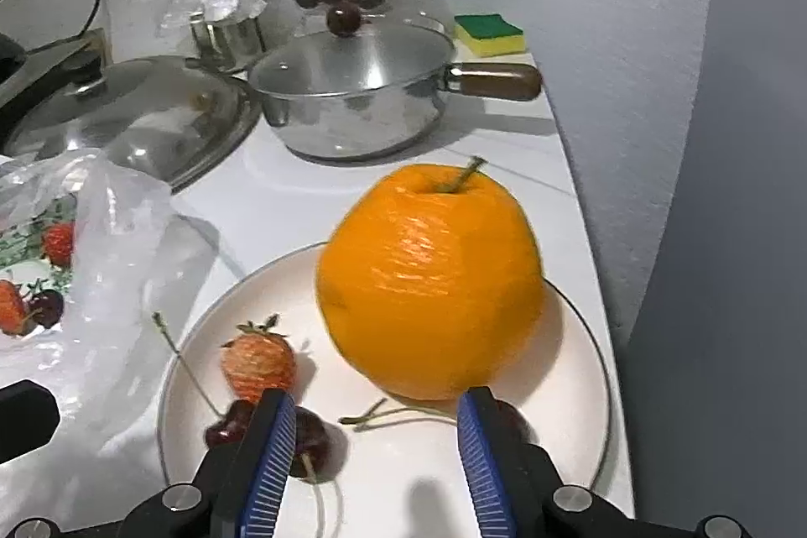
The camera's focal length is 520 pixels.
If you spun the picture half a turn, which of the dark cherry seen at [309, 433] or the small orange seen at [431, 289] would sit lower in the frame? the small orange
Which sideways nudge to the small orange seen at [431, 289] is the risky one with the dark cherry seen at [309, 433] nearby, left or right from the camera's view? left
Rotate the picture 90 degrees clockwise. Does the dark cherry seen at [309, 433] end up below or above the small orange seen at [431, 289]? above
